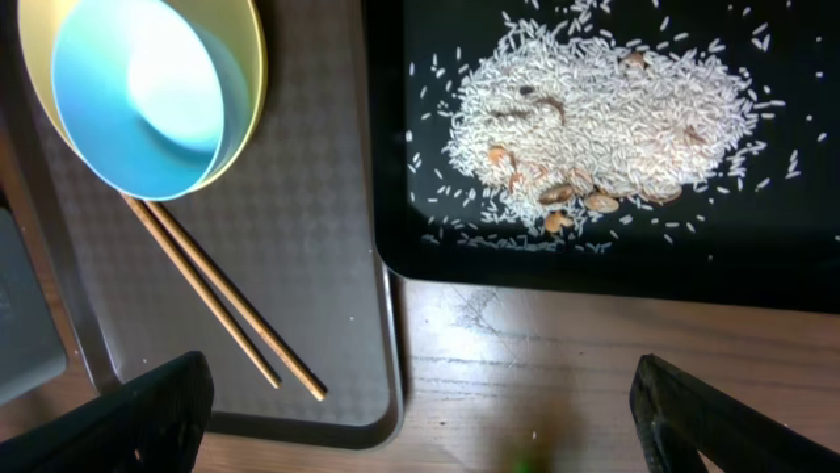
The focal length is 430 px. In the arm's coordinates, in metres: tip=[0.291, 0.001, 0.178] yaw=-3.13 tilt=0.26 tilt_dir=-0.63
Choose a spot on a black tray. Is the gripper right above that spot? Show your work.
Black tray: pixel (768, 230)
Going straight down, the gripper lands at: (480, 212)
Offset right in the picture: about 0.161 m
Offset up in the picture: about -0.001 m
Picture right, in the arm's axes = (cos(yaw), sin(yaw)) = (cos(-3.13), sin(-3.13)) = (-1.000, -0.012)
Picture up, in the arm's axes = (-sin(yaw), cos(yaw)) = (0.012, -1.000)
Move = offset right * picture right + offset up * picture up = 0.161 * (-1.000, -0.012) + (-0.001) * (0.012, -1.000) = (-0.161, -0.001) m
Target = tip + move = (0.291, 0.001) + (-0.161, -0.001) = (0.130, 0.000) m
Length of the move = sqrt((-0.161)^2 + (-0.001)^2) = 0.161 m
Lined up (within 0.02 m)? 0.161 >= 0.02, so no
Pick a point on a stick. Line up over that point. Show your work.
Stick: pixel (141, 212)
Going straight down, the gripper lands at: (480, 212)
Offset right in the picture: about -0.260 m
Offset up in the picture: about -0.014 m
Picture right, in the arm's axes = (cos(yaw), sin(yaw)) = (cos(-3.13), sin(-3.13)) = (-1.000, -0.012)
Picture up, in the arm's axes = (-sin(yaw), cos(yaw)) = (0.012, -1.000)
Move = offset right * picture right + offset up * picture up = -0.260 * (-1.000, -0.012) + (-0.014) * (0.012, -1.000) = (0.260, 0.017) m
Target = tip + move = (0.291, 0.001) + (0.260, 0.017) = (0.551, 0.018) m
Length of the move = sqrt(0.260^2 + 0.017^2) = 0.261 m
Lined up already (within 0.02 m)? 0.261 >= 0.02, so no
